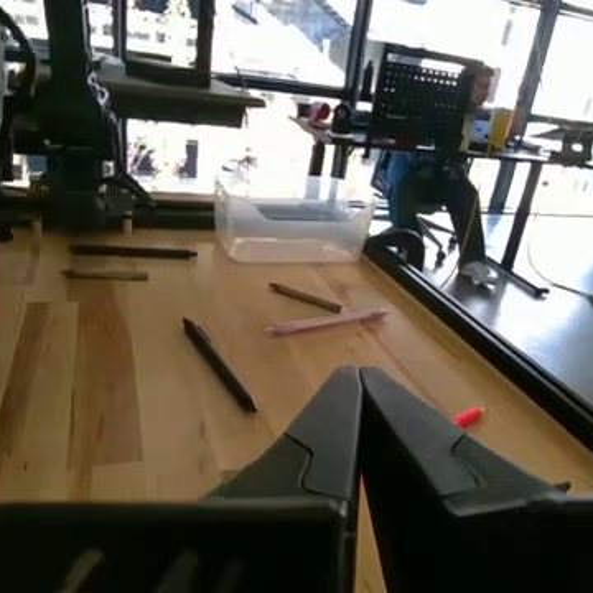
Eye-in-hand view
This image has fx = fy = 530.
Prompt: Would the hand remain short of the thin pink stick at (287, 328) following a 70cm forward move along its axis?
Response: No.

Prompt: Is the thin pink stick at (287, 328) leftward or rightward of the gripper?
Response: Left.

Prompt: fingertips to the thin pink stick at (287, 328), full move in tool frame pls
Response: Left 3.5cm, down 15.1cm and forward 37.2cm.

